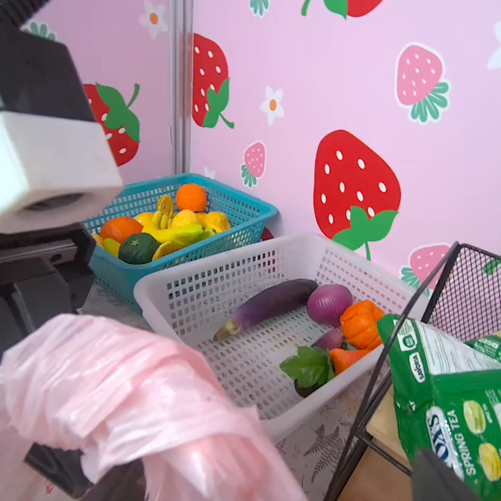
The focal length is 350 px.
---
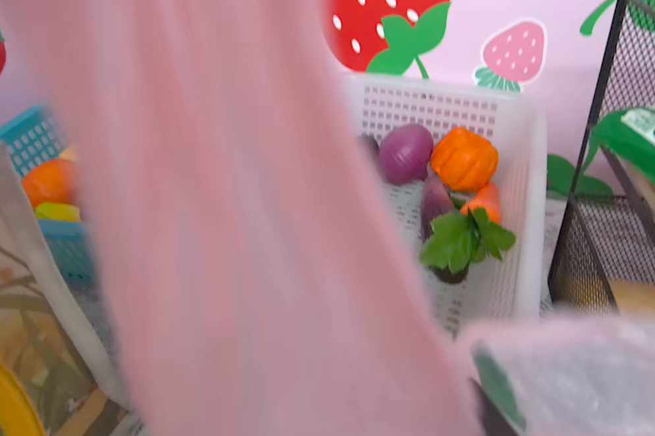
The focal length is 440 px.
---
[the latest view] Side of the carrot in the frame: right.
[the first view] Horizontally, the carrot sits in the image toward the right.
